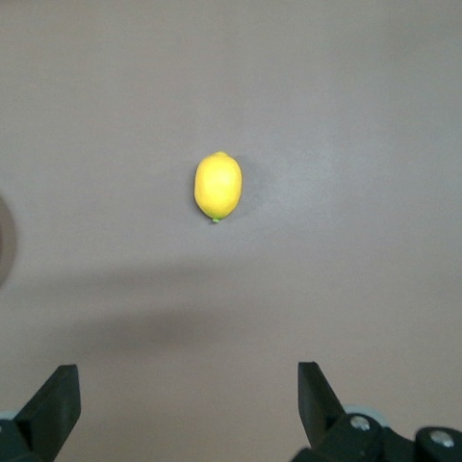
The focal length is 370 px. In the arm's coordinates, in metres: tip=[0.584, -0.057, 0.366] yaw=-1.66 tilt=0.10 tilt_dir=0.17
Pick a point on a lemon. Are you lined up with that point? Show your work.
Lemon: pixel (218, 173)
Spot straight below the gripper: (211, 270)
Error right in the picture ~ 0.013 m
Error up in the picture ~ 0.129 m
Picture right, in the arm's axes = (cos(yaw), sin(yaw)) = (cos(-1.66), sin(-1.66)) = (-0.089, -0.996)
Picture up, in the arm's axes = (-sin(yaw), cos(yaw)) = (0.996, -0.089)
Move = error right * picture right + error up * picture up = 0.013 * (-0.089, -0.996) + 0.129 * (0.996, -0.089) = (0.127, -0.024) m
New position = tip + move = (0.584, -0.057) + (0.127, -0.024) = (0.711, -0.081) m
Distance to move = sqrt(0.127**2 + (-0.024)**2) = 0.129 m
Lined up (within 0.02 m)? 0.129 >= 0.02, so no
